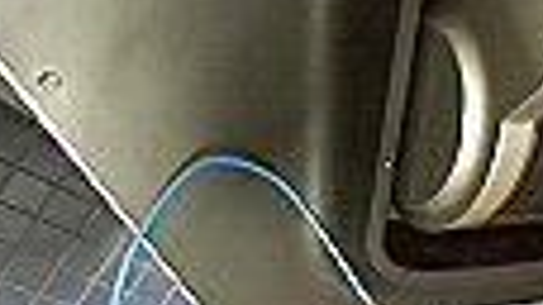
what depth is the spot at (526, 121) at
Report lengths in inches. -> The spot at (526, 121) sits about 7.3 inches away.
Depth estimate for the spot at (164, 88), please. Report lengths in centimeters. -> Looks like 24.2 centimeters.
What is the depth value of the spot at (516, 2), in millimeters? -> That's 176 millimeters.
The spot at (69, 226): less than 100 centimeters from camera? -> yes
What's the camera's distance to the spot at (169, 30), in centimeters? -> Close to 23.8 centimeters.
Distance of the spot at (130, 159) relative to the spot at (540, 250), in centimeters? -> Close to 29.6 centimeters.
